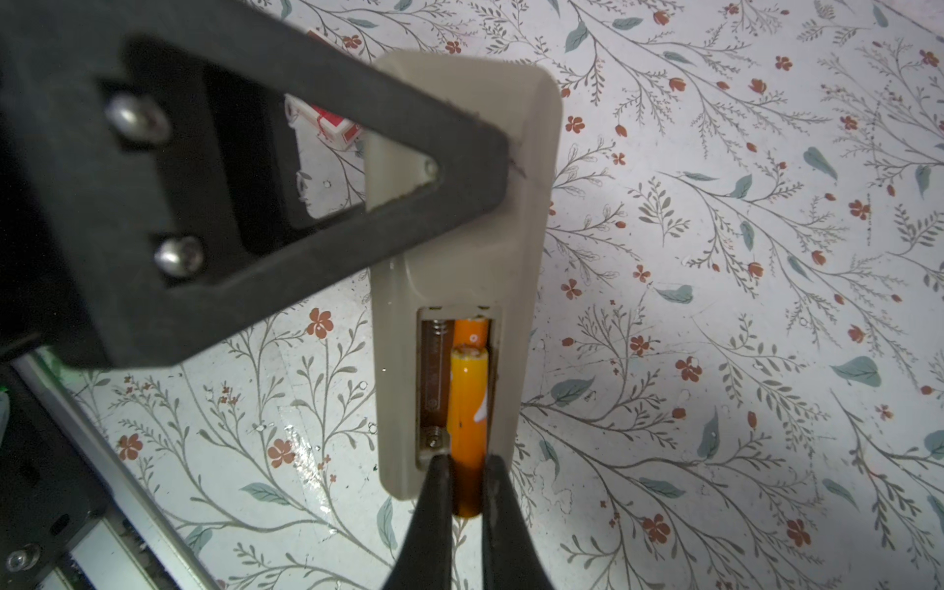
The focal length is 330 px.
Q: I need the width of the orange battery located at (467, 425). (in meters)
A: 0.011
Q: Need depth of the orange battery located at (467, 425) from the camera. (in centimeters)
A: 9.0
